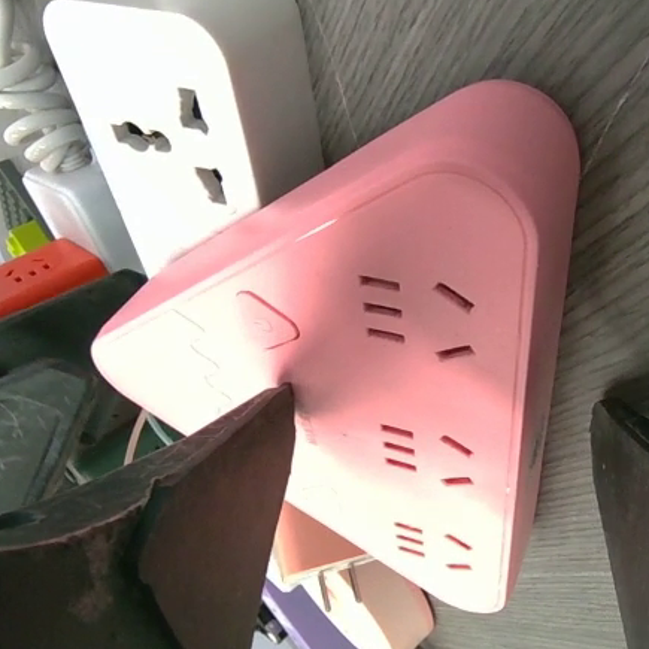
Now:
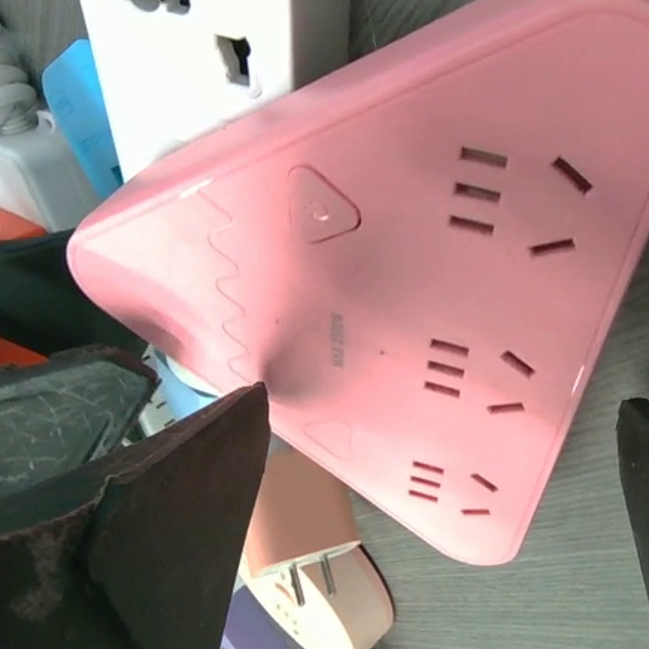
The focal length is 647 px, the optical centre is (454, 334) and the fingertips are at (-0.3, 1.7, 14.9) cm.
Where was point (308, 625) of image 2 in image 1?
[352, 627]
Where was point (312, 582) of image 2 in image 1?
[349, 586]
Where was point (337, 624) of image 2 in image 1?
[376, 627]
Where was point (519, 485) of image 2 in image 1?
[489, 545]
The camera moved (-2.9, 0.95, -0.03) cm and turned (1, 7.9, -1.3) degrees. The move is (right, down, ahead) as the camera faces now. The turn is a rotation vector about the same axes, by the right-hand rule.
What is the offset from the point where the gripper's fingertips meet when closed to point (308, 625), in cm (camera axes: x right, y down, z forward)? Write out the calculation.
In image 1: (352, 627)
Lens distortion: small
Without the rotation = (352, 627) rotated by (-1, -7.9, 1.3) degrees = (250, 647)
Parallax in x = 250 - 308 = -58 px
Pixels from centre = 250 - 454 = -204 px
Depth = (focal length * move right - pixels from centre * move ahead) / parallax = (647 * (-2.9) - (-204) * (-0.03)) / (-58) = (-1876.3 - 6.12) / (-58) = -1882.42 / (-58) = 32.5 cm
Right of the camera = (x - centre x) * depth / focal length = (308 - 454) * 32.5 / 647 = -7.3 cm
Down from the camera = (y - centre y) * depth / focal length = (625 - 334) * 32.5 / 647 = 14.6 cm
From the fingertips = (right, down, depth) - fingertips = (-7.3, 14.6, 32.5) - (-0.3, 1.7, 14.9) = (-7.0, 12.9, 17.6) cm
If I closed now, would that point be between the fingertips? no
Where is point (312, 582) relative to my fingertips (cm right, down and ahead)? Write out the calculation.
In image 1: (349, 586)
Lens distortion: small
Without the rotation = (349, 586) rotated by (-1, -7.9, 1.3) degrees = (247, 604)
Parallax in x = 247 - 312 = -65 px
Pixels from centre = 247 - 454 = -207 px
Depth = (focal length * move right - pixels from centre * move ahead) / parallax = (647 * (-2.9) - (-207) * (-0.03)) / (-65) = (-1876.3 - 6.21) / (-65) = -1882.51 / (-65) = 29.0 cm
Right of the camera = (x - centre x) * depth / focal length = (312 - 454) * 29.0 / 647 = -6.4 cm
Down from the camera = (y - centre y) * depth / focal length = (582 - 334) * 29.0 / 647 = 11.1 cm
From the fingertips = (right, down, depth) - fingertips = (-6.4, 11.1, 29.0) - (-0.3, 1.7, 14.9) = (-6.1, 9.4, 14.1) cm
If I closed now, would that point be between the fingertips? no
